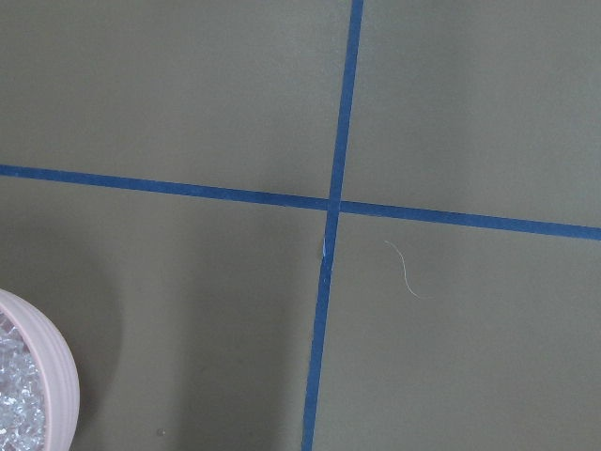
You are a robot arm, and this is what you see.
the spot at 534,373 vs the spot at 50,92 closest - The spot at 534,373
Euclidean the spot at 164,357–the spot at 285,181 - 18 cm
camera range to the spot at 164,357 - 37 cm
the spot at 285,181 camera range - 38 cm
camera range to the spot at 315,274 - 37 cm
